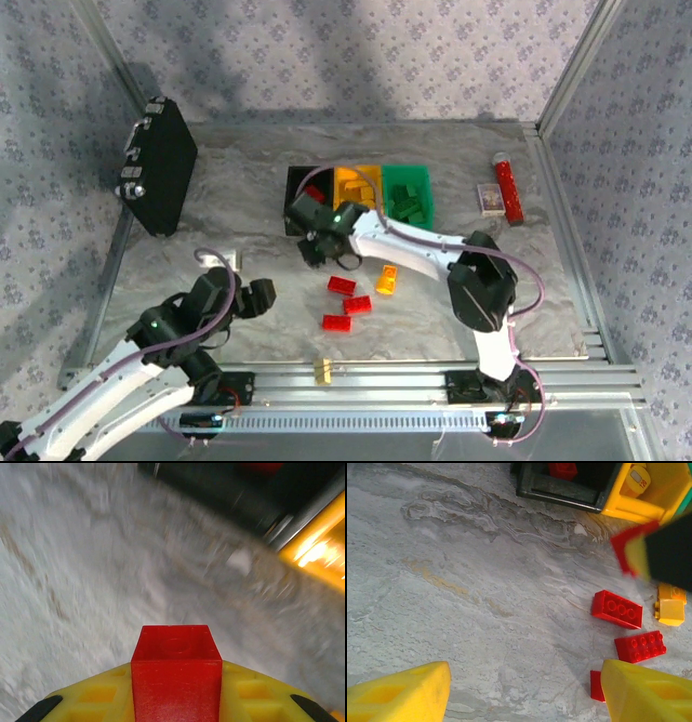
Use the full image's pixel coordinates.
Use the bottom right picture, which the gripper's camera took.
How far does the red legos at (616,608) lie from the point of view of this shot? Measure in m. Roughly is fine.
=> Approx. 0.26 m
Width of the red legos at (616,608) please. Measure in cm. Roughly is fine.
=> Approx. 4 cm
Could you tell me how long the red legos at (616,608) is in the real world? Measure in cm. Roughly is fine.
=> Approx. 7 cm
